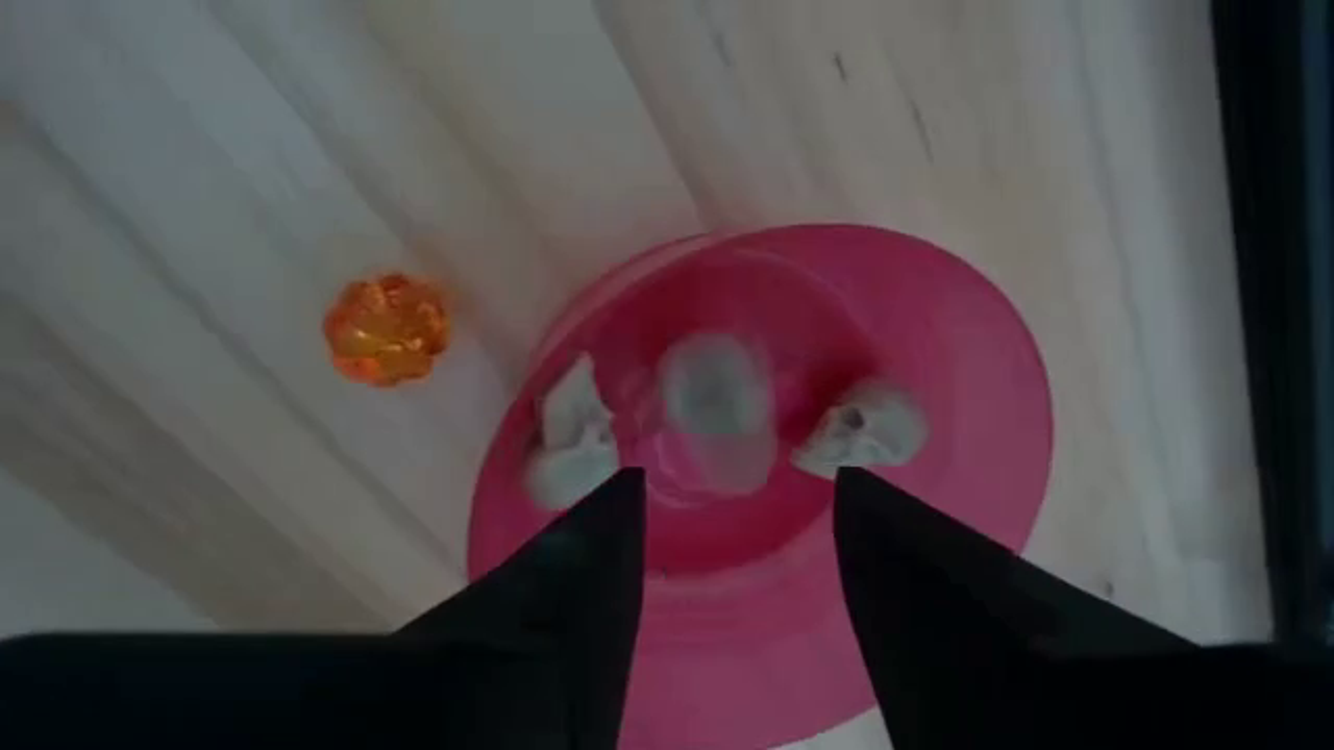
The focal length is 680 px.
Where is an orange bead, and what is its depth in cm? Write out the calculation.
Position in the image: (386, 319)
Opposite edges: (327, 345), (446, 315)
Apparent span = √((446 − 327)² + (345 − 315)²) = 123 px
Physical span ≈ 2.2 cm
Depth = focal length × physical span / apparent span = 680 × 2.2 / 123 = 12.2 cm
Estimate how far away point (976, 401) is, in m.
0.15
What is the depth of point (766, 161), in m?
0.15
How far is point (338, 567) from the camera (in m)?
0.16
